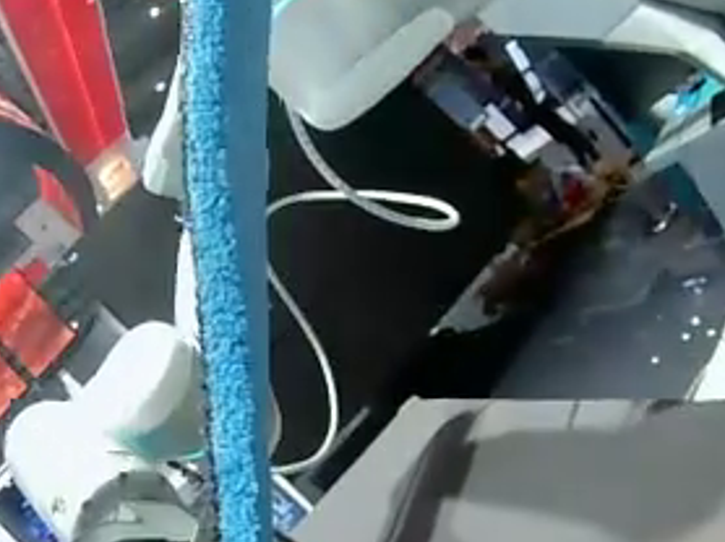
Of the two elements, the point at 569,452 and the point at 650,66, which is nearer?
the point at 569,452

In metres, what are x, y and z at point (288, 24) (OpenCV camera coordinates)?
(-0.046, -0.175, 0.361)

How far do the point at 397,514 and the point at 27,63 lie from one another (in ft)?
19.003

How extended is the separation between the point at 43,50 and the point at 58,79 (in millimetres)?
511

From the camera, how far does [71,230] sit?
621.2 centimetres

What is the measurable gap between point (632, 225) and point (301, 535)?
8.955ft

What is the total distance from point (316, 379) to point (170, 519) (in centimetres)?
214.0

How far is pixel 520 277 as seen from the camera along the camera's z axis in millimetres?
3753

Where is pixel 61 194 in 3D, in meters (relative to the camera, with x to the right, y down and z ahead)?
(-3.666, -1.069, 6.097)

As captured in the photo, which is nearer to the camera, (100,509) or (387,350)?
(100,509)

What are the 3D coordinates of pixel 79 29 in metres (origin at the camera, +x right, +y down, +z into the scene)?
(-2.820, -2.664, 4.877)

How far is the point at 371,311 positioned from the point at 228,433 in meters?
2.515

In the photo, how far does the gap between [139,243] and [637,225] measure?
8.465 feet

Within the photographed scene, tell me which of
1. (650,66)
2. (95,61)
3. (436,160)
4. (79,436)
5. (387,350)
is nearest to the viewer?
(79,436)

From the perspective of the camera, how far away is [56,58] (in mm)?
4927

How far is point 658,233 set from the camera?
8.380 feet

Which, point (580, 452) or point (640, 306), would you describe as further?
point (640, 306)

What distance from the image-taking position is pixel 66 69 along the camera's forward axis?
16.903 ft

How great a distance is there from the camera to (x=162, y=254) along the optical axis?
2.224m

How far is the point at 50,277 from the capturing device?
19.704 ft

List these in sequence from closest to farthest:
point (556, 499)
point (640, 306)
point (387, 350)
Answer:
point (556, 499)
point (640, 306)
point (387, 350)

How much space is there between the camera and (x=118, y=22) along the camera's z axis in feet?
18.280

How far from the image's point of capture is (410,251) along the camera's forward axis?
2676mm
